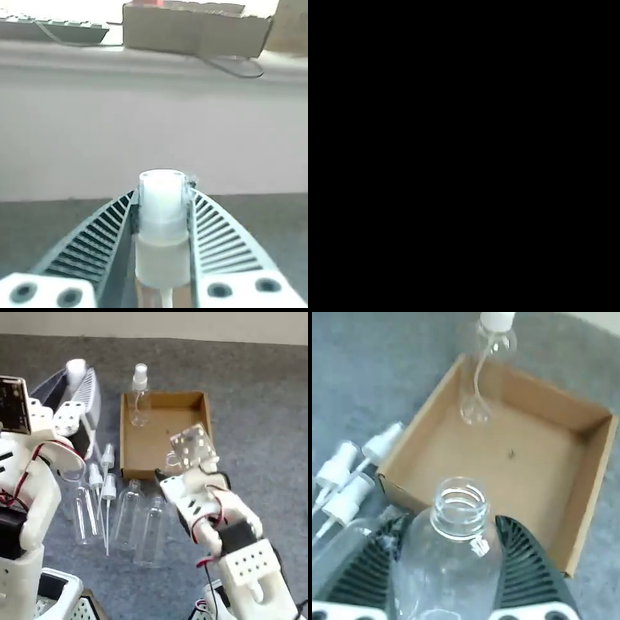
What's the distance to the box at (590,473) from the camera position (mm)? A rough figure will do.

242

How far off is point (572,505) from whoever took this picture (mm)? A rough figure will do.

243

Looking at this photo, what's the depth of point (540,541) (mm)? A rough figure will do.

240

